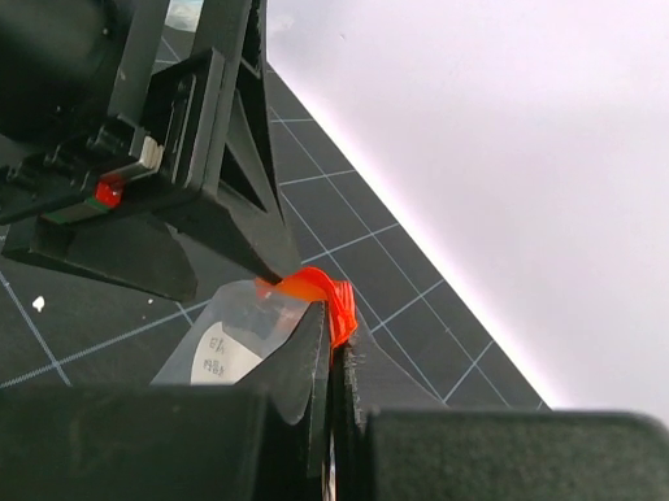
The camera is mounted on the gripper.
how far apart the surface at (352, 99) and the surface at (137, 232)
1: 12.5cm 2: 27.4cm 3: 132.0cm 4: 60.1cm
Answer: 4
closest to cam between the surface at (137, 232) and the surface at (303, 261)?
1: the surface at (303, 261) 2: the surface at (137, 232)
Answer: 2
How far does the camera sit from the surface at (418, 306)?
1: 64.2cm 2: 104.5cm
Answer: 1
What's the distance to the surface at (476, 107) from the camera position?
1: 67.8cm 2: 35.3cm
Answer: 1
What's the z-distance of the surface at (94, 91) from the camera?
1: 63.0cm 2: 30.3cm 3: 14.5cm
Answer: 3
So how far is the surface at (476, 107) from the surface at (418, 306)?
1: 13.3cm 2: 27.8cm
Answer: 2
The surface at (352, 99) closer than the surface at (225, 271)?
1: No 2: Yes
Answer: 1
